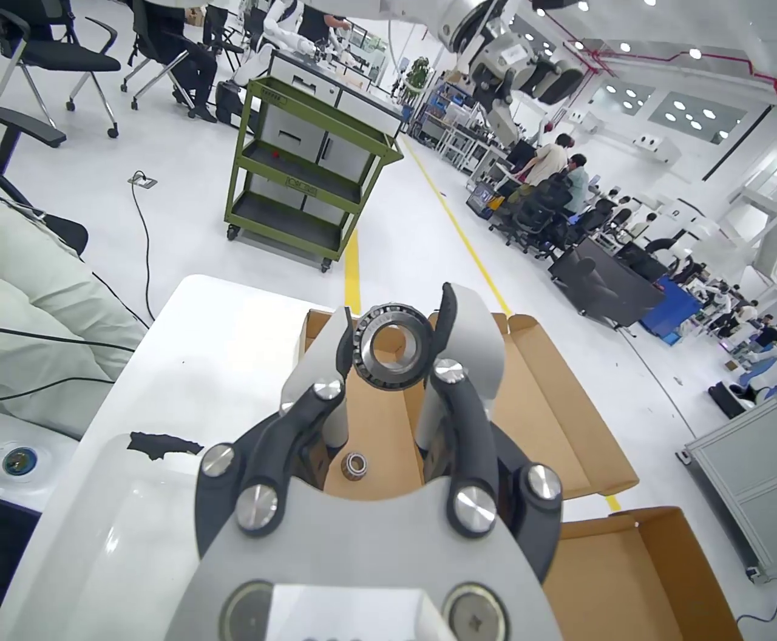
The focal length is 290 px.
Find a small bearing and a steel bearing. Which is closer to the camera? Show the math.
Small bearing: pixel (354, 464), depth ≈ 41.6 cm
Steel bearing: pixel (400, 374), depth ≈ 12.2 cm
Comparison: 12.2 < 41.6
Answer: steel bearing
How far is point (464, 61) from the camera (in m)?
0.326
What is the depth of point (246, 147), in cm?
136.2
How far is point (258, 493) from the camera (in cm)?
5.7
